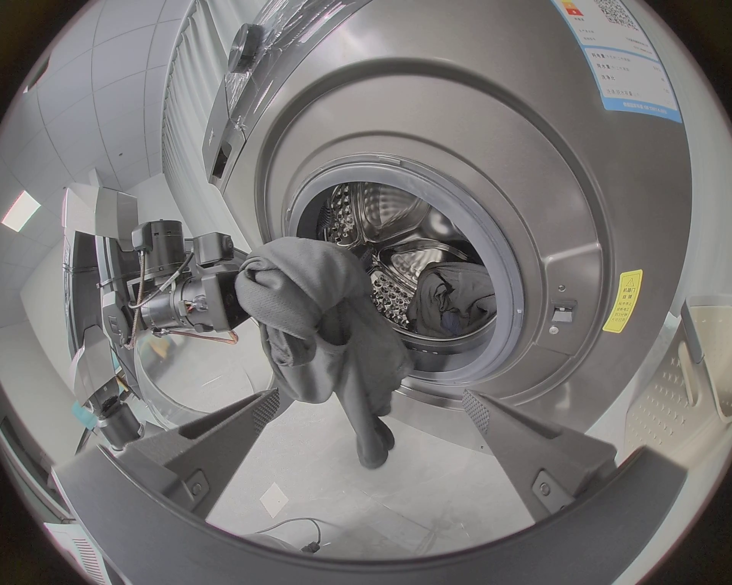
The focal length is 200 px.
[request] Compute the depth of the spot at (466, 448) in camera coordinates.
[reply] 38.8 centimeters
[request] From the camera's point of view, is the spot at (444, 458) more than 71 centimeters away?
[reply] no
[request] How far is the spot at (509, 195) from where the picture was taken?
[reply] 10.2 centimeters
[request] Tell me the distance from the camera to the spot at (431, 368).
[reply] 29.5 centimeters
